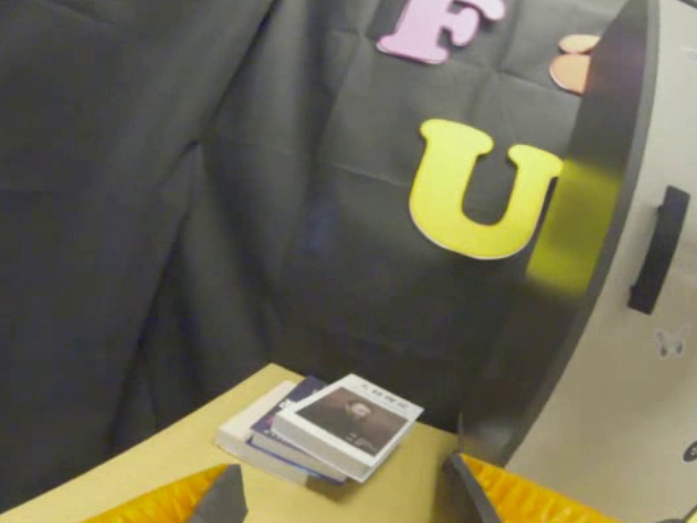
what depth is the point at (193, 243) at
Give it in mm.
1118
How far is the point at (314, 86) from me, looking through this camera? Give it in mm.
1064
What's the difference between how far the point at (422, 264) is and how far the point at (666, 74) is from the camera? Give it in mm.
634
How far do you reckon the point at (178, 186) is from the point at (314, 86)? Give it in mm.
481
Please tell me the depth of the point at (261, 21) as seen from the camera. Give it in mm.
1057
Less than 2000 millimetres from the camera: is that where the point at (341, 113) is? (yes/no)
yes
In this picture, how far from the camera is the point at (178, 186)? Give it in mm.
1052
